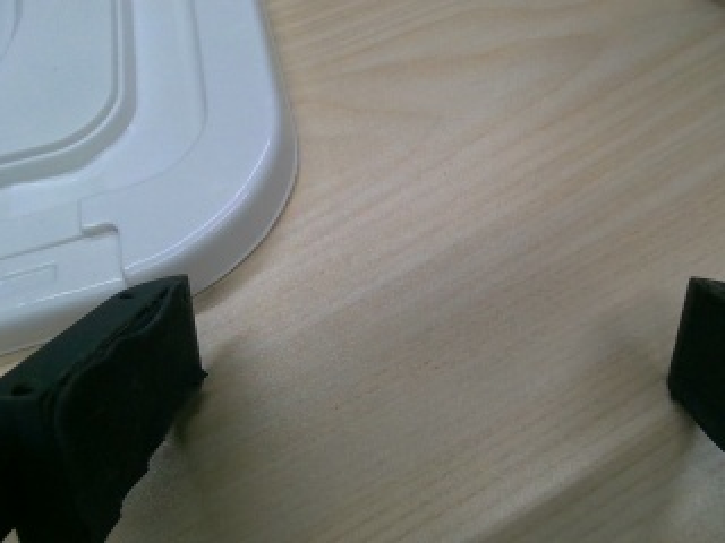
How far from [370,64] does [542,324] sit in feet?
0.280

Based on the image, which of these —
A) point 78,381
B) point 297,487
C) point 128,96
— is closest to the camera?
point 78,381

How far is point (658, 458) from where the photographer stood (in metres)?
0.089

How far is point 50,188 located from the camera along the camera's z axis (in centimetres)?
11.5

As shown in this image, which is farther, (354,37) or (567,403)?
(354,37)

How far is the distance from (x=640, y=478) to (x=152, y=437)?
84 millimetres

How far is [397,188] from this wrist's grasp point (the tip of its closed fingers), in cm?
2.9

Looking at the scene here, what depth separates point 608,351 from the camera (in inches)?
3.87

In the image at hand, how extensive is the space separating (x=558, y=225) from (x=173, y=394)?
0.087m

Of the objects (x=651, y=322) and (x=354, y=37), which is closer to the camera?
(x=651, y=322)

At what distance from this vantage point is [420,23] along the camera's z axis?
143 mm

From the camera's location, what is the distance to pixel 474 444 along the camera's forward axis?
92 millimetres

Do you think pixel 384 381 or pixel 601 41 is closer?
pixel 384 381

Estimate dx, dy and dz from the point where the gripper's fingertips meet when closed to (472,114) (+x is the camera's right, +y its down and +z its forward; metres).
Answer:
(0.013, -0.049, 0.014)

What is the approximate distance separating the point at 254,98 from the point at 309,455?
8.0 centimetres

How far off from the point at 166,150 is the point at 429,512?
9.6 cm

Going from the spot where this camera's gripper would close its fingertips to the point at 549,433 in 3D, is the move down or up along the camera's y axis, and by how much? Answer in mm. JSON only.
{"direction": "down", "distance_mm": 23}

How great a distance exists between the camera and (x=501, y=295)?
105mm

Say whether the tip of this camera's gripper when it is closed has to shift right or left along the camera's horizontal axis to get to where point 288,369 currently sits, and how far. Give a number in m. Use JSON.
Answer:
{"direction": "left", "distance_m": 0.031}

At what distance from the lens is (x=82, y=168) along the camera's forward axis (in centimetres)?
11.7

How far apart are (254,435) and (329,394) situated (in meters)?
0.016

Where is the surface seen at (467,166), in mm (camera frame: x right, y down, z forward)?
(26, -26, 120)

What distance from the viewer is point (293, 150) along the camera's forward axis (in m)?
0.119

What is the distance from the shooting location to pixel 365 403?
97 mm

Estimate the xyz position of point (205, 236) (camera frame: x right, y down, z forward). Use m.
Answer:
(-0.032, -0.007, 0.101)

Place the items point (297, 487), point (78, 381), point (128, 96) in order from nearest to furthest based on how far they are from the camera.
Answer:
point (78, 381) → point (297, 487) → point (128, 96)

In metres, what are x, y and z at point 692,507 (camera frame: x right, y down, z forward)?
(0.060, 0.043, 0.085)
